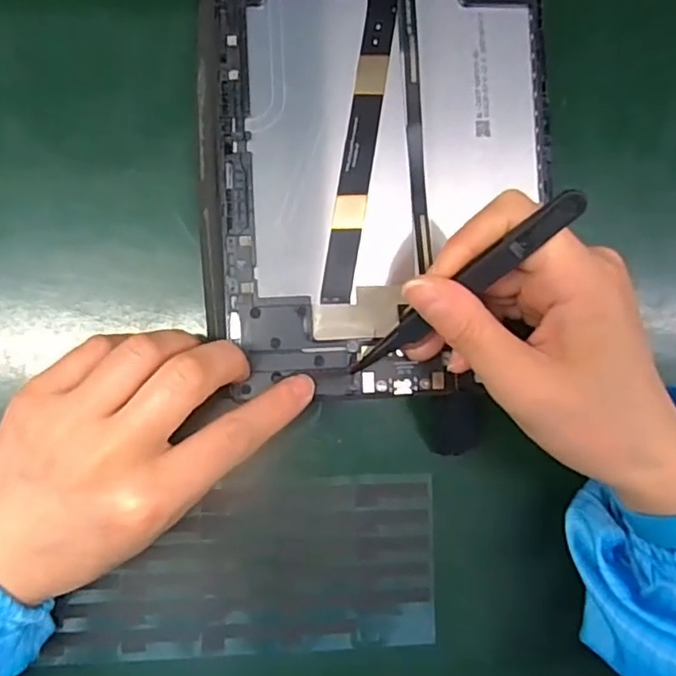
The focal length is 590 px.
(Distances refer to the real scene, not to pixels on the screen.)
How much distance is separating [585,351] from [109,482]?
6.76 inches

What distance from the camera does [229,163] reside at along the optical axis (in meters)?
0.260

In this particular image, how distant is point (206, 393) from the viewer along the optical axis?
212 mm

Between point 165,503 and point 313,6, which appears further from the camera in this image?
point 313,6

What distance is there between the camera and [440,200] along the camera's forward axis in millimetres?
274

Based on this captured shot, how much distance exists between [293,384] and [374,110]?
0.425 ft

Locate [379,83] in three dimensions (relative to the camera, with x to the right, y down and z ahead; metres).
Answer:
(0.019, -0.117, 0.269)

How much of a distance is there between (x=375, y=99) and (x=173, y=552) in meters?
0.231

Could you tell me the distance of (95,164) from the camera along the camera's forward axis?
0.906ft

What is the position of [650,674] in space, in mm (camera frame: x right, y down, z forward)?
(125, 135, 248)

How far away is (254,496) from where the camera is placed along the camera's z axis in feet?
0.935

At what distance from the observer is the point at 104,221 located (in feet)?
0.909

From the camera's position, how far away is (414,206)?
0.889 ft

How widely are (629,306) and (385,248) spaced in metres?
0.102

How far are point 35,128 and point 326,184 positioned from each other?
0.143m

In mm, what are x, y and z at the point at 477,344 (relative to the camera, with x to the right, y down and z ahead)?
(50, 2, 216)

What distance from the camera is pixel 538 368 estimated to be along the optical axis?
0.697ft

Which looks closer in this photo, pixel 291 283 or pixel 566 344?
pixel 566 344

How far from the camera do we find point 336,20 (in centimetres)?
26.6

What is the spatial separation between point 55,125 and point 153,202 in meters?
0.059

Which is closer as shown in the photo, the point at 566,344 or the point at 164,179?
the point at 566,344
